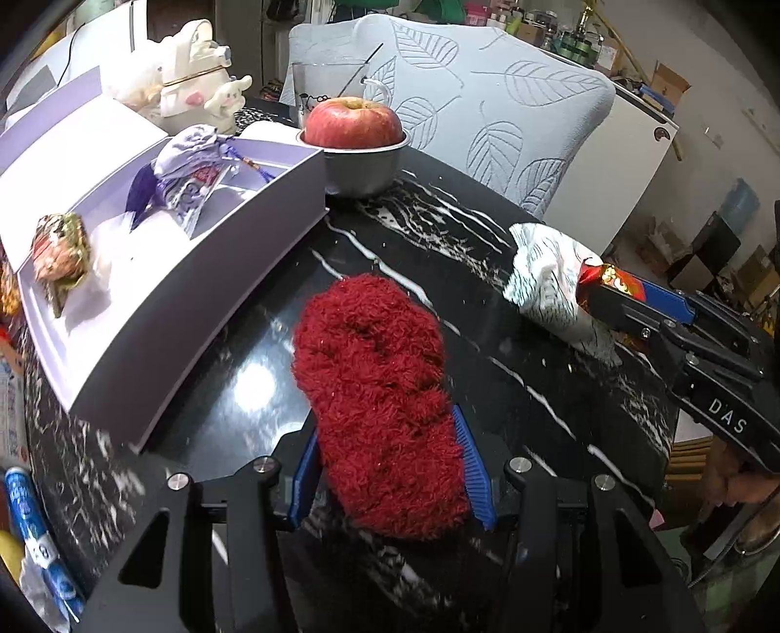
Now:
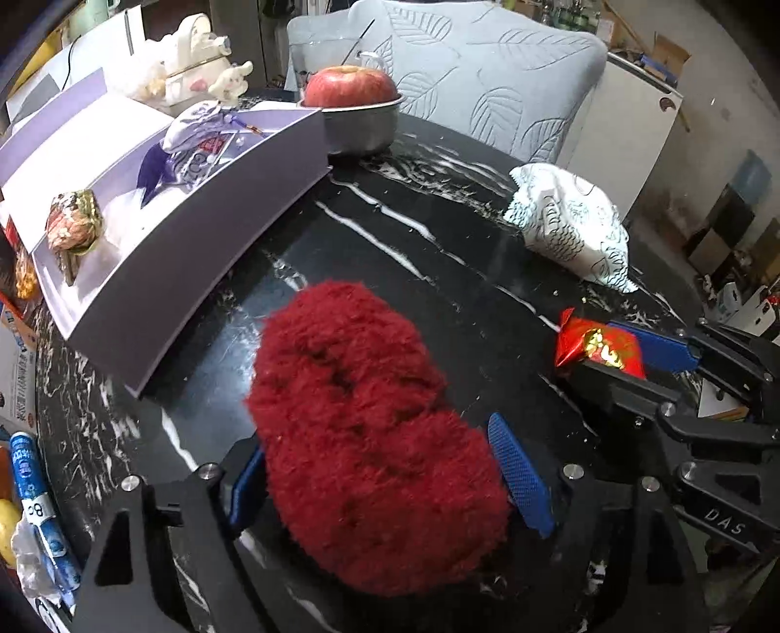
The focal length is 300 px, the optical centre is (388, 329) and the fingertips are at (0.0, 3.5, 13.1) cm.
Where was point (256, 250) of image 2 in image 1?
[253, 306]
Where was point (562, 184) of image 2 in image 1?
[562, 252]
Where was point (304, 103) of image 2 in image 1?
[304, 137]
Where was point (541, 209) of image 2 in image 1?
[540, 283]
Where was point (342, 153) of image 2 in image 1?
[340, 194]
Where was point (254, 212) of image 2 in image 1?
[251, 265]
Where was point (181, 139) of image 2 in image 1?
[174, 167]
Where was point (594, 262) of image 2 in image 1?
[584, 336]
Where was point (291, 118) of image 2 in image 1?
[292, 157]
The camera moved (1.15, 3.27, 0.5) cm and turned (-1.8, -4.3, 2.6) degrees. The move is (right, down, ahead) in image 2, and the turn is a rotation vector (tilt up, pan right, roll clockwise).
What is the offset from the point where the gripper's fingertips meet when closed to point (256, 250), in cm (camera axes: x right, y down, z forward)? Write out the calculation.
In image 1: (253, 306)
Lens distortion: too large to triangulate
Estimated depth: about 17.1 cm
Right of the camera: about -8.3 cm
Down from the camera: about -5.0 cm
Offset = (right, down, depth) - fingertips = (-8.3, -5.0, 17.1) - (0.0, 3.5, 13.1) = (-8.3, -8.5, 4.0) cm
Between the fingers? no
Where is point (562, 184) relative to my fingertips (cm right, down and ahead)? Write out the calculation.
In image 1: (562, 252)
Lens distortion: too large to triangulate
Estimated depth: about 15.4 cm
Right of the camera: about 11.3 cm
Down from the camera: about -9.4 cm
Offset = (right, down, depth) - fingertips = (11.3, -9.4, 15.4) - (0.0, 3.5, 13.1) = (11.3, -12.9, 2.3) cm
Between the fingers? no
